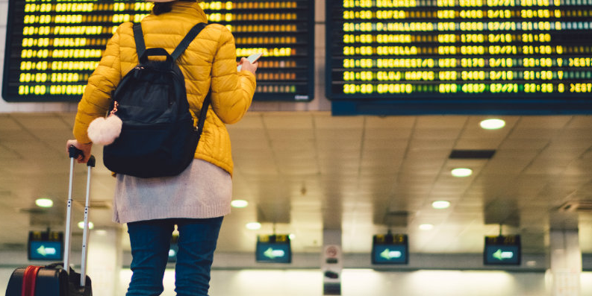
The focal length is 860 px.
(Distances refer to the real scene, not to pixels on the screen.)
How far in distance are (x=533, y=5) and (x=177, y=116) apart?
4.46 m

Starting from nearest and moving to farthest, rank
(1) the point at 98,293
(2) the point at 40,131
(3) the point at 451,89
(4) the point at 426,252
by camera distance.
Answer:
(3) the point at 451,89 < (2) the point at 40,131 < (1) the point at 98,293 < (4) the point at 426,252

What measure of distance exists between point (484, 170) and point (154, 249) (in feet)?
24.9

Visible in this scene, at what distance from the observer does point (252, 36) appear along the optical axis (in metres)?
6.71

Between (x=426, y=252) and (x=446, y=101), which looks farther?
(x=426, y=252)

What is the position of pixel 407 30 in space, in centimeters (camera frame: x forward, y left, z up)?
(660, -87, 91)

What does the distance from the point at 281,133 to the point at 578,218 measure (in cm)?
736

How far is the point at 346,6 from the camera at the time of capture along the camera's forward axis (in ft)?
21.7

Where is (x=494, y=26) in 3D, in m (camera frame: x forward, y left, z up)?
(6.58, -1.54, 0.94)

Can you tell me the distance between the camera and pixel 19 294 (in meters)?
2.81

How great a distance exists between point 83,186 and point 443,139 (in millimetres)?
5218

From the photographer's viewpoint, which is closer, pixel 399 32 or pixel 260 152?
pixel 399 32

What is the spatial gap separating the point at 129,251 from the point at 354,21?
13882 millimetres

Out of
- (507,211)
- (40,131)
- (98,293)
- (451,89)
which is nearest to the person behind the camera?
(451,89)

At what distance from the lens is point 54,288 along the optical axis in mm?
2828

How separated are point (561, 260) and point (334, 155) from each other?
303 inches

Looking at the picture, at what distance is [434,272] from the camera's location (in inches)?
784

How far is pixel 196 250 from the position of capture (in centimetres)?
285

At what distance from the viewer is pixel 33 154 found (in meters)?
9.31

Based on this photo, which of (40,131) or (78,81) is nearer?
(78,81)

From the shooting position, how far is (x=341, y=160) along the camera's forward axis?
31.4 ft

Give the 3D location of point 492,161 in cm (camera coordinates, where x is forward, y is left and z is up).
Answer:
(946, -217, -15)

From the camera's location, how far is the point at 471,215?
45.3 feet
